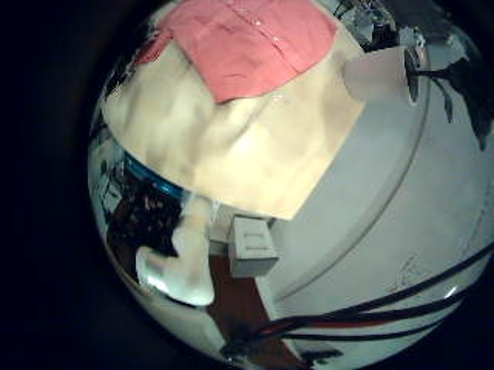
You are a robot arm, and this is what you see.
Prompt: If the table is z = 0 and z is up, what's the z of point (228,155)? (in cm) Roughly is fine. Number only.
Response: 0

